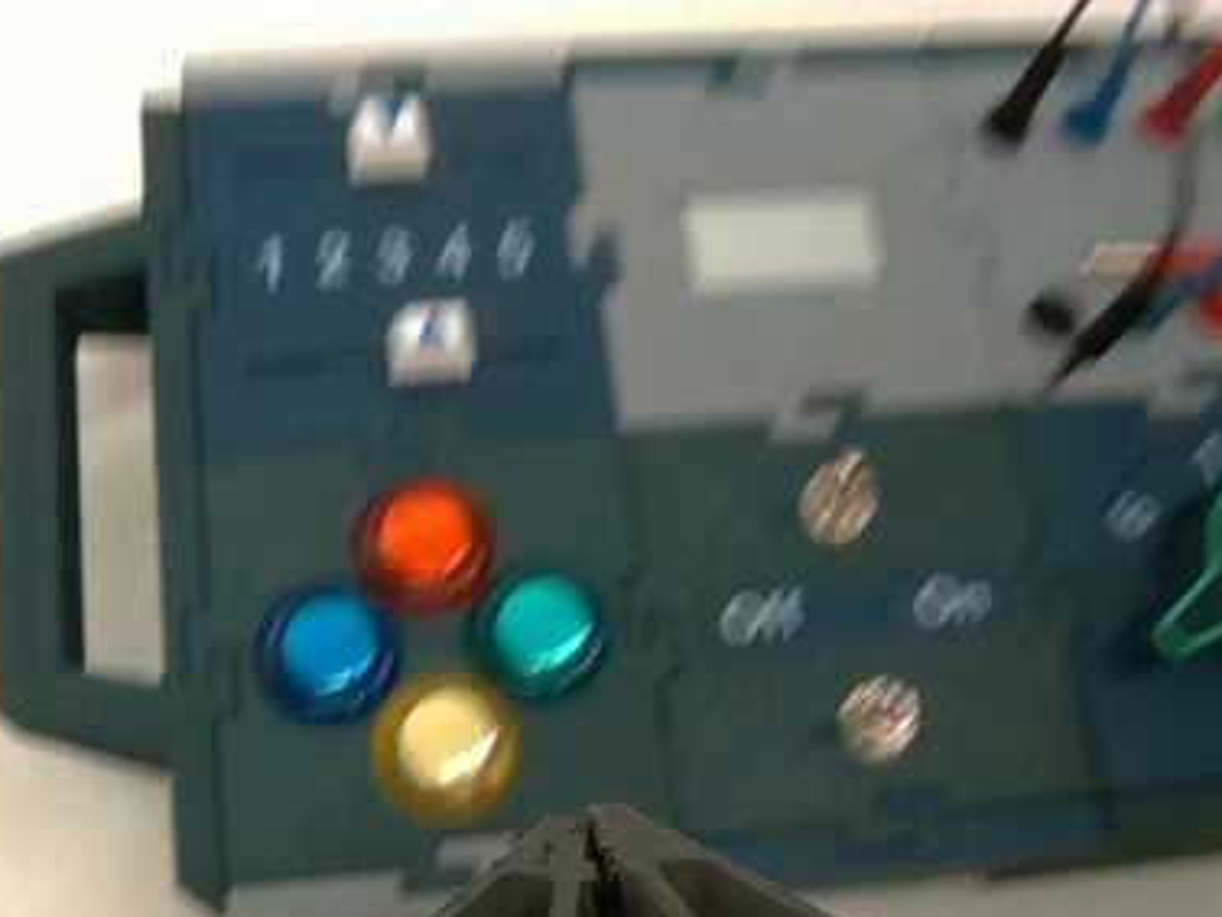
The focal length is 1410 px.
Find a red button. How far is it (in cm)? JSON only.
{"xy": [424, 525], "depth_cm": 32.0}
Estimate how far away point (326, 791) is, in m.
0.312
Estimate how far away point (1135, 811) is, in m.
0.323
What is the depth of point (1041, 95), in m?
0.363
